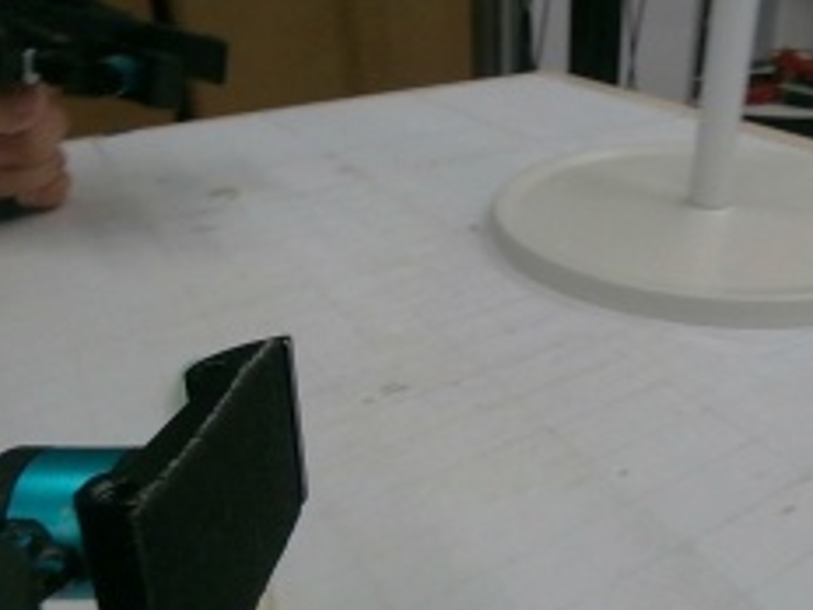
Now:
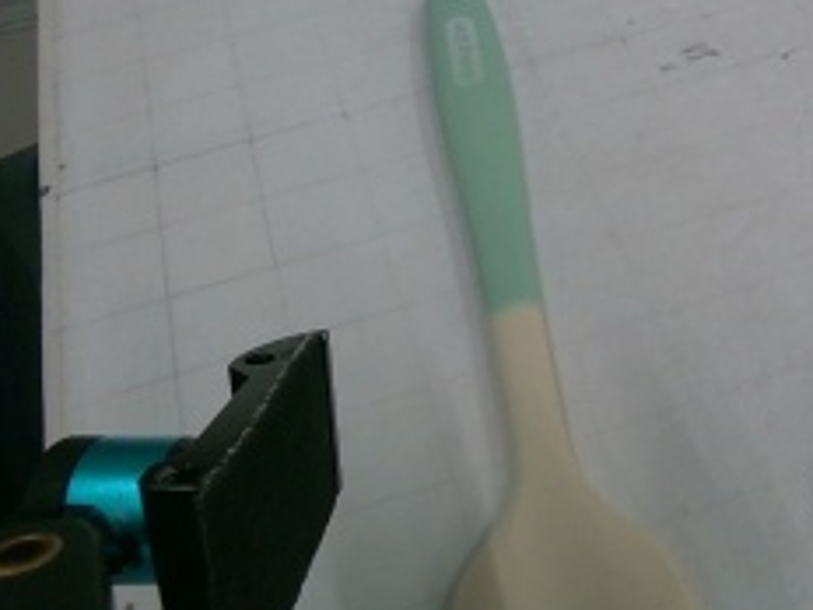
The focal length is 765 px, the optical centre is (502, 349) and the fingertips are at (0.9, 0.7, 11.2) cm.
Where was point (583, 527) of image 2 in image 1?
out of view
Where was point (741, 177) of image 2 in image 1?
[426, 459]
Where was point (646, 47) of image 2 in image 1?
[353, 390]
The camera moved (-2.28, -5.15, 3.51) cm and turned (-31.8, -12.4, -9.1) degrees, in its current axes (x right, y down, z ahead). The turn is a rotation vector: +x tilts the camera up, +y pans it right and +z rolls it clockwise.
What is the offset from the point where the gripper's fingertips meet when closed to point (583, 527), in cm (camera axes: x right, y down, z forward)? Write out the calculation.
Match in image 1: out of view, so can't triangulate
Depth ≈ 13.2 cm
Right of the camera = (x − centre x) × depth ÷ focal length = (583 − 502) × 13.2 ÷ 765 = 1.4 cm
Down from the camera = (y − centre y) × depth ÷ focal length = (527 − 349) × 13.2 ÷ 765 = 3.1 cm
Offset = (right, down, depth) − fingertips = (1.4, 3.1, 13.2) − (0.9, 0.7, 11.2) = (0.5, 2.4, 2.0) cm
If I closed now, would that point be between the fingertips? no
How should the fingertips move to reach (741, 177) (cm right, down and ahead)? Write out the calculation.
Match in image 1: (426, 459)
Lens distortion: small
With the camera's turn undone = (426, 459) rotated by (31.8, 12.4, 9.1) degrees = (616, 14)
Parallax in y = 14 − 177 = -163 px
Pixels from centre = 14 − 349 = -335 px
Depth = (focal length × move down − pixels from centre × move ahead) ÷ parallax = (765 × (-5.15) − (-335) × 3.51) ÷ (-163) = (-3939.75 − (-1175.85)) ÷ (-163) = -2763.9 ÷ (-163) = 17.0 cm
Right of the camera = (x − centre x) × depth ÷ focal length = (741 − 502) × 17.0 ÷ 765 = 5.3 cm
Down from the camera = (y − centre y) × depth ÷ focal length = (177 − 349) × 17.0 ÷ 765 = -3.8 cm
Offset = (right, down, depth) − fingertips = (5.3, -3.8, 17.0) − (0.9, 0.7, 11.2) = (4.4, -4.5, 5.8) cm
If I closed now, would that point be between the fingertips? no
